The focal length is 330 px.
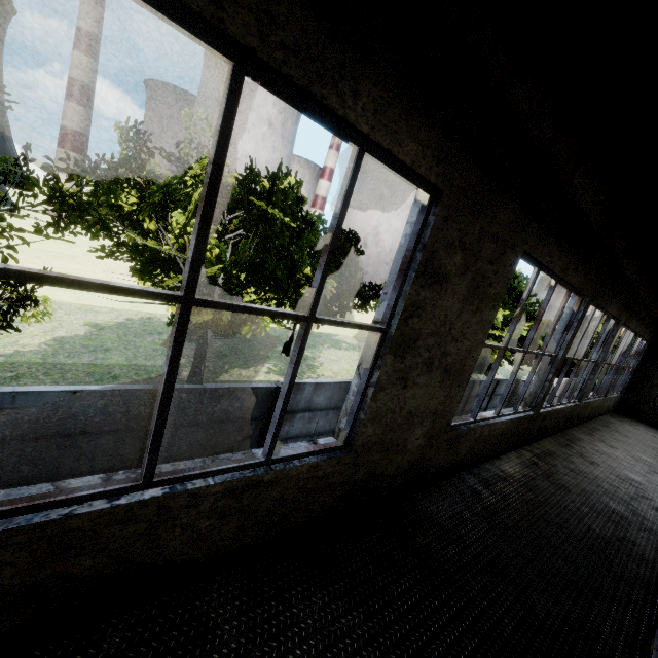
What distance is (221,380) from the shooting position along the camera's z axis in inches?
643

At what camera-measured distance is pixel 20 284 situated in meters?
7.80

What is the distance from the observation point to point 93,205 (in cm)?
859

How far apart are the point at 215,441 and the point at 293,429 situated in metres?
2.40

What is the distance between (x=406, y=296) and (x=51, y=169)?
10012 millimetres

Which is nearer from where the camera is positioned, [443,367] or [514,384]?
[443,367]

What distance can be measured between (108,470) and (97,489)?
5912 mm

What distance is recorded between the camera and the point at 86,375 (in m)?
13.1

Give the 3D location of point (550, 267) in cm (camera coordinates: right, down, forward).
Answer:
(329, -91, 489)

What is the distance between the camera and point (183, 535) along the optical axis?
2414 millimetres

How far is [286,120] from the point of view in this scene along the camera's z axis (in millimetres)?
68688

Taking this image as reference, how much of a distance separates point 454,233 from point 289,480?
2.76m

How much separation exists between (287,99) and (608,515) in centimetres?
781

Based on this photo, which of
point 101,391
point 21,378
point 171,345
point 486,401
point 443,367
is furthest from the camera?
point 486,401

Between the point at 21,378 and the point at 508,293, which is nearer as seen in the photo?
the point at 21,378

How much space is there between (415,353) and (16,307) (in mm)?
9488

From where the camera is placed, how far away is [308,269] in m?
12.5

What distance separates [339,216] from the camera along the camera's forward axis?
2.37 m

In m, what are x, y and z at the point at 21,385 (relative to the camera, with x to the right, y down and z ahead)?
(-10.63, 1.93, 11.36)

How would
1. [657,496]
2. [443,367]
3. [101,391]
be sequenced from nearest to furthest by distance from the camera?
1. [443,367]
2. [101,391]
3. [657,496]

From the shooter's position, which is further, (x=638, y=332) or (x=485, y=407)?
(x=485, y=407)

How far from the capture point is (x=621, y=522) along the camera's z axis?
5.60m

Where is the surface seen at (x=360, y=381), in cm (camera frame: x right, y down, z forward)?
(31, 53, 328)
